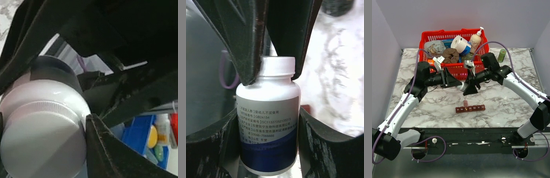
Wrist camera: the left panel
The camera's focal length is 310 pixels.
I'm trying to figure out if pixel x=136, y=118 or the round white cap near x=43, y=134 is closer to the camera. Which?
round white cap near x=43, y=134
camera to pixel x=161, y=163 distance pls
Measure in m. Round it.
1.07
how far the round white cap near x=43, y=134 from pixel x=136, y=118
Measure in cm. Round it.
94
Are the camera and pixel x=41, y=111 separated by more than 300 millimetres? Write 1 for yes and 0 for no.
0
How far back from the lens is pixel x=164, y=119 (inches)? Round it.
41
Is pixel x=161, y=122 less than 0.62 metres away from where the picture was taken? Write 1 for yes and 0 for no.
0
